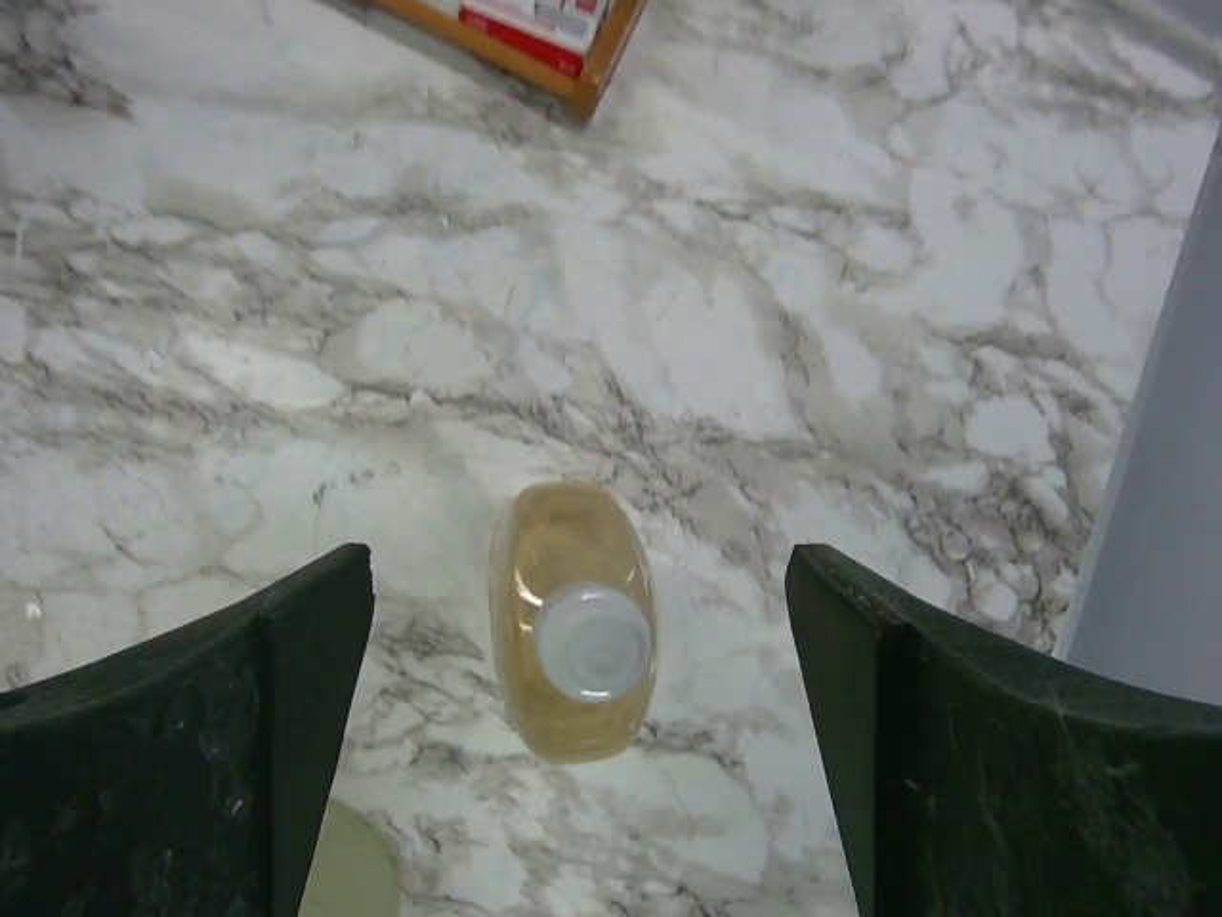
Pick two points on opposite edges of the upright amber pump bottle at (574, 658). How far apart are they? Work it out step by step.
True size ~ 8.6 cm
Opposite edges: (566, 485), (579, 761)
Size in pixels = sqrt((579 - 566)**2 + (761 - 485)**2) = 276 px
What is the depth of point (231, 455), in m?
0.35
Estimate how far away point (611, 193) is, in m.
0.40
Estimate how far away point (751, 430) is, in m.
0.40
